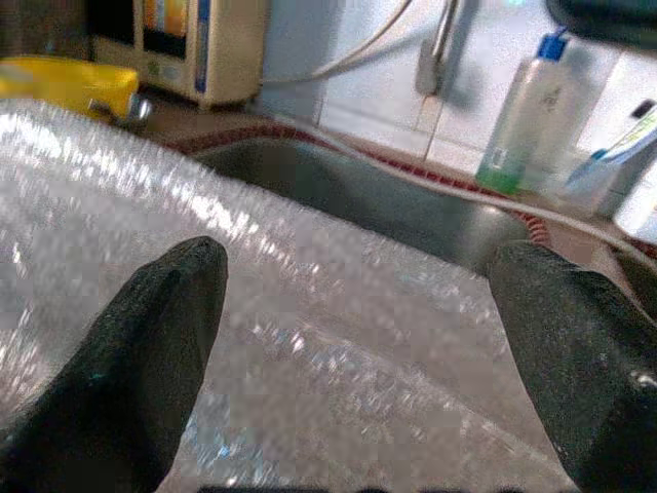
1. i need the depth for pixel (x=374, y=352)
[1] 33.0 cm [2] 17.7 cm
2
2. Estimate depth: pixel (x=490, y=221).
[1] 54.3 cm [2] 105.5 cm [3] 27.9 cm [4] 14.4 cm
1
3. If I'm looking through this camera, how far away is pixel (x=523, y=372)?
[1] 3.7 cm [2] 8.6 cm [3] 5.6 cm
2
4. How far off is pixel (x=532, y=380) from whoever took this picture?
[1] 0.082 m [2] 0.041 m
1
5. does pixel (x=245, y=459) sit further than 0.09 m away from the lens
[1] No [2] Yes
2
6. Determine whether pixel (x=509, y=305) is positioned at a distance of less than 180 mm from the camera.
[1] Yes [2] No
1
